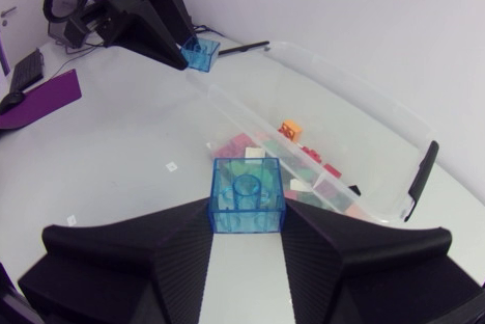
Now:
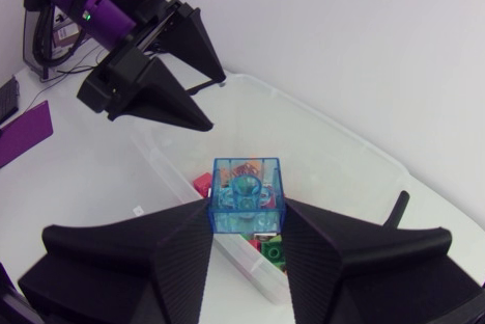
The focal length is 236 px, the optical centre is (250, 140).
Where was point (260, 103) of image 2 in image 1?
[301, 70]
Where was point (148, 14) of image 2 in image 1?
moved
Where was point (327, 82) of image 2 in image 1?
[355, 68]
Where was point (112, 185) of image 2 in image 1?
[144, 144]
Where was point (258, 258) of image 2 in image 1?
[320, 174]
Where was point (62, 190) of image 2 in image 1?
[89, 147]
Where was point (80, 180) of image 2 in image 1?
[109, 138]
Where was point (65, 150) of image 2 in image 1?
[94, 112]
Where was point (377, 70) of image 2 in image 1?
[402, 58]
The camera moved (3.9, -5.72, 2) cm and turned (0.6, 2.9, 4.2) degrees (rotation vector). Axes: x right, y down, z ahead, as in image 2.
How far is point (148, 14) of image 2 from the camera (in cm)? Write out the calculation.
In image 1: it moved, so can't triangulate
Depth ≈ 13.8 cm
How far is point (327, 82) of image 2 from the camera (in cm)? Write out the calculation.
In image 1: (355, 68)
Lens distortion: too large to triangulate
Depth ≈ 53.4 cm
